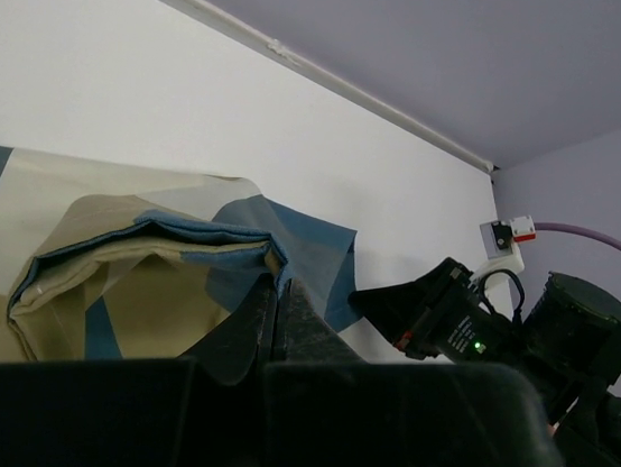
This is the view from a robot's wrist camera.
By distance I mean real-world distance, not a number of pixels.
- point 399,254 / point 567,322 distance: 10 inches
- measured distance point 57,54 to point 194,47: 5 inches
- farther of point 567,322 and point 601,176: point 601,176
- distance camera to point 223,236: 6 inches
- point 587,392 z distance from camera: 13 inches
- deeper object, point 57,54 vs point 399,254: point 399,254
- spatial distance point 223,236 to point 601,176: 31 inches
